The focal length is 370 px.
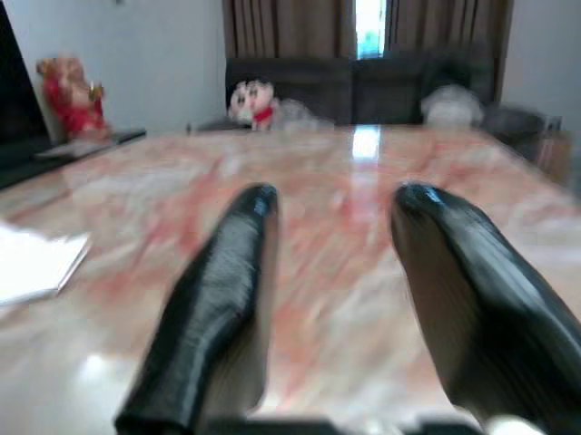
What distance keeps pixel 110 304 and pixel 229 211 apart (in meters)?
0.29

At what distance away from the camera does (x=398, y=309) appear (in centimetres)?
28.7

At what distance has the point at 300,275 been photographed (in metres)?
0.34

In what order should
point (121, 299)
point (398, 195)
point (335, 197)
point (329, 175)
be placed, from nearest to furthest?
1. point (398, 195)
2. point (121, 299)
3. point (335, 197)
4. point (329, 175)

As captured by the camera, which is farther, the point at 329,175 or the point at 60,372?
the point at 329,175

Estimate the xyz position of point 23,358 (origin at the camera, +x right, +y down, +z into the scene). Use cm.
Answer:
(-19.0, 10.7, 26.4)

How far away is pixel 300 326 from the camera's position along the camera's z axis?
0.28 meters

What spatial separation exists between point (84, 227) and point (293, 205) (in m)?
0.27

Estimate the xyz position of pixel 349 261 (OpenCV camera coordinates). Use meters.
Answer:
(0.058, 0.050, 0.355)

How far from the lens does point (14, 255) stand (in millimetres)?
361

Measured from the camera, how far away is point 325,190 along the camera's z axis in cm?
53.6

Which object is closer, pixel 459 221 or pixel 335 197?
pixel 459 221

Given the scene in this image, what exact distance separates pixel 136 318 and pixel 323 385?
0.533 ft

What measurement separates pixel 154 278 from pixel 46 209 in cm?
30.9

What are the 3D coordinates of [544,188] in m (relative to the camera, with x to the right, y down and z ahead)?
(0.350, -0.030, 0.503)

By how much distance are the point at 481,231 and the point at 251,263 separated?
0.140 feet

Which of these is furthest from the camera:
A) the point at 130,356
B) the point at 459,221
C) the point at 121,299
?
the point at 121,299

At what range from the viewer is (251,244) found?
6.8cm

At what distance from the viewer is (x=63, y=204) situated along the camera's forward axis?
55.9cm

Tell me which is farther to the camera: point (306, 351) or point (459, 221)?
point (306, 351)

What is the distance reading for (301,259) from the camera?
0.36 meters

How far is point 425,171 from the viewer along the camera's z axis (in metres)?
0.59

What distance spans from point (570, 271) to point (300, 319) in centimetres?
24.1
